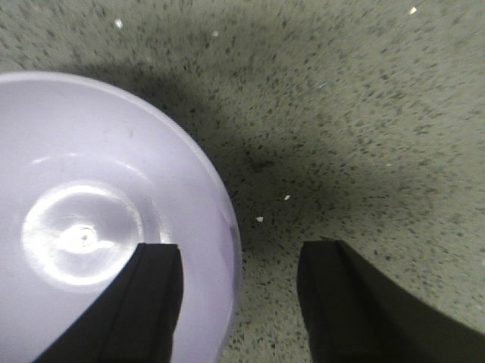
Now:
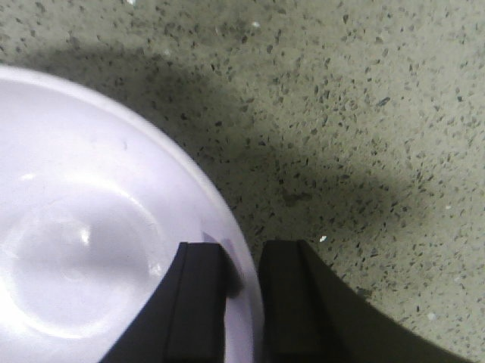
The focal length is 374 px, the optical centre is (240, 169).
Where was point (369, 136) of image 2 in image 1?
[315, 112]
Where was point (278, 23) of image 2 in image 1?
[232, 32]
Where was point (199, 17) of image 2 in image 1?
[171, 31]
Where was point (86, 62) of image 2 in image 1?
[87, 71]
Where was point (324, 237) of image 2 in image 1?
[288, 196]
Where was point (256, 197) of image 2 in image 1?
[229, 167]
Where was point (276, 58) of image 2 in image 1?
[234, 57]
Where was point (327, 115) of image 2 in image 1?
[279, 98]
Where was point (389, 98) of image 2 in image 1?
[327, 81]
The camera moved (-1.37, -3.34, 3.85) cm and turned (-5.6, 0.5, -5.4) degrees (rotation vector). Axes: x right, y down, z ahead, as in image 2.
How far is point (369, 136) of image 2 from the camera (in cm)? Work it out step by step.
In image 1: (315, 112)
Lens distortion: small
Corrected for the turn = (315, 112) rotated by (5.6, -0.5, 5.4) degrees = (320, 81)
Disparity in y = 81 - 136 = -55 px
Pixels from centre = 81 - 169 = -88 px
Depth = (focal length × move down - pixels from centre × move ahead) / disparity = (374 × (-3.34) - (-88) × 3.85) / (-55) = (-1249.16 - (-338.8)) / (-55) = -910.36 / (-55) = 16.6 cm
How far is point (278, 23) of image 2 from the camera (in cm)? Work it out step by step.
In image 1: (232, 32)
Lens distortion: small
Corrected for the turn = (232, 32) rotated by (5.6, -0.5, 5.4) degrees = (244, -11)
Disparity in x = 244 - 278 = -34 px
Pixels from centre = 244 - 240 = 4 px
Depth = (focal length × move right - pixels from centre × move ahead) / disparity = (374 × (-1.37) - 4 × 3.85) / (-34) = (-512.38 - 15.4) / (-34) = -527.78 / (-34) = 15.5 cm
